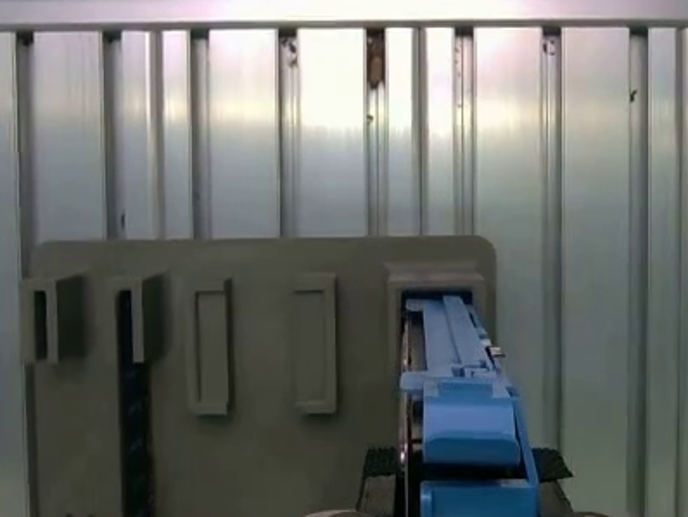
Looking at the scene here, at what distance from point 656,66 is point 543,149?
6.4cm

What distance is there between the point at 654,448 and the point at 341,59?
0.761ft

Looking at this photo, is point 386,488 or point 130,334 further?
point 130,334

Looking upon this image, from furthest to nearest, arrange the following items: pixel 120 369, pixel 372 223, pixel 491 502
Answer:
1. pixel 372 223
2. pixel 120 369
3. pixel 491 502

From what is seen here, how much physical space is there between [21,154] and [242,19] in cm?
12.0

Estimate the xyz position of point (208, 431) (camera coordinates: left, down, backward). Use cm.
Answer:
(6.0, 7.7, -32.1)

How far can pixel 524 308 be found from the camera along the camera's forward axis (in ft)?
1.02

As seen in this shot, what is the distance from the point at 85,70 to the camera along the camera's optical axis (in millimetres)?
320

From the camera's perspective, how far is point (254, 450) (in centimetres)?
31.9

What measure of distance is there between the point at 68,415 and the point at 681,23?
0.33 metres

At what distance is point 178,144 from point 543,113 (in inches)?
6.59

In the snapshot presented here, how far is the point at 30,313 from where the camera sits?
0.987 ft

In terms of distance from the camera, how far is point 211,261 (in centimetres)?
31.2

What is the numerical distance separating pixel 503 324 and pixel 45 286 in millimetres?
198

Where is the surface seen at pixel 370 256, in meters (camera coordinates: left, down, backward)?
(-0.012, -0.001, -0.306)

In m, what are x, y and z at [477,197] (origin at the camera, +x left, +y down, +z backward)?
(-0.062, -0.028, -0.309)

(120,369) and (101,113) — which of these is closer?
(120,369)

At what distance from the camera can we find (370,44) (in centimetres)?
31.0

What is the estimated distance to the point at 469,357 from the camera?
0.568 feet

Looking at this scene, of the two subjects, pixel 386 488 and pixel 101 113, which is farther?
pixel 101 113

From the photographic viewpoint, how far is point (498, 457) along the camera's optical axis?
12.7 centimetres

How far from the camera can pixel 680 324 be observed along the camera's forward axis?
308 mm

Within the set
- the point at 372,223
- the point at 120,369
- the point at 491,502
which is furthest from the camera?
the point at 372,223
